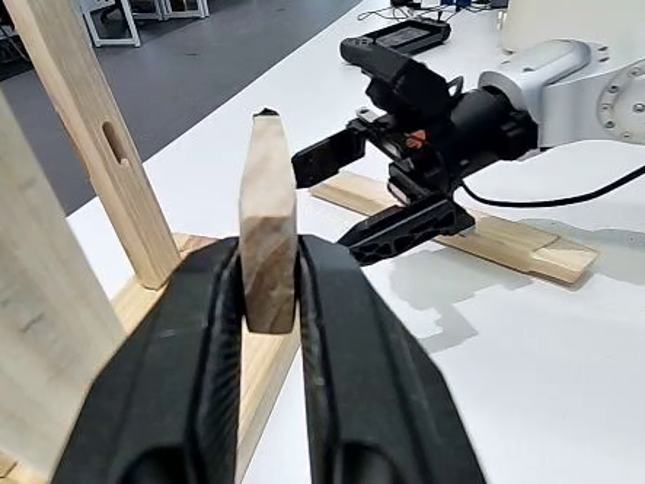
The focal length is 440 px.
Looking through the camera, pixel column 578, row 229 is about 38.5 centimetres away.
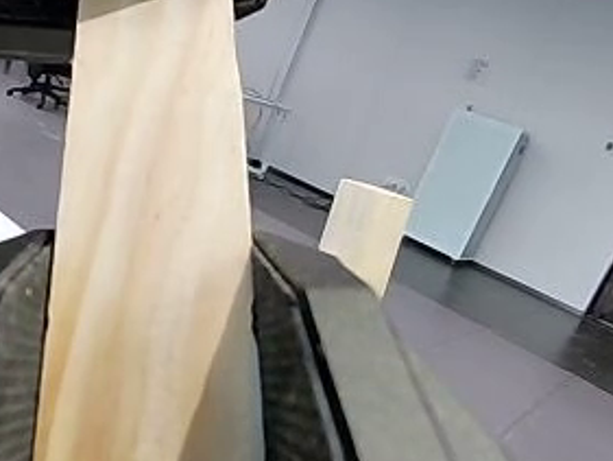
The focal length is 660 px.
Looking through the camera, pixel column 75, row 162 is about 9.1 centimetres away.
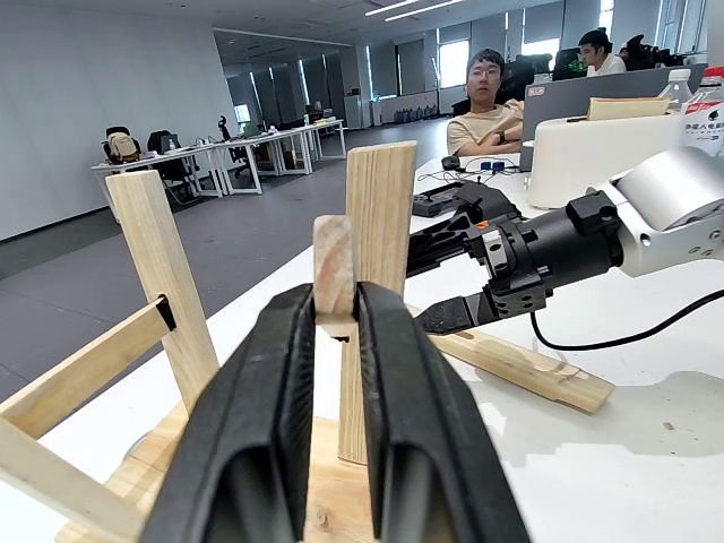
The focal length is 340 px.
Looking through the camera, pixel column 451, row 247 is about 22.2 centimetres away.
